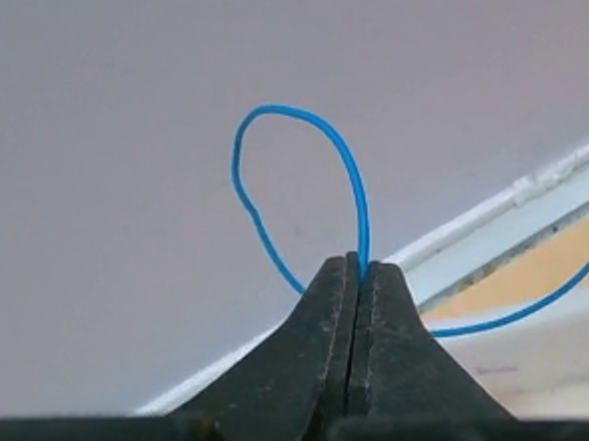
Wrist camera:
Input: How far back is the spot at pixel column 202, row 204 relative to the spot at pixel column 554, row 312, as seen by the camera?
Output: about 5.8 centimetres
Input: Give the depth of the spot at pixel column 144, row 374 relative to the camera.
Output: about 42.4 centimetres
Input: Which sits further from the lens, the spot at pixel column 226, row 326 or the spot at pixel column 510, row 22?
Output: the spot at pixel column 226, row 326
Input: Distance of the spot at pixel column 326, row 422 from the lens?
Output: about 7.7 centimetres
Input: What's the spatial distance between the spot at pixel column 326, row 422 and the spot at pixel column 202, row 204?
Output: about 26.6 centimetres
Input: I need to know: is the spot at pixel column 558, row 128 over 70 centimetres from the camera?
Output: nope
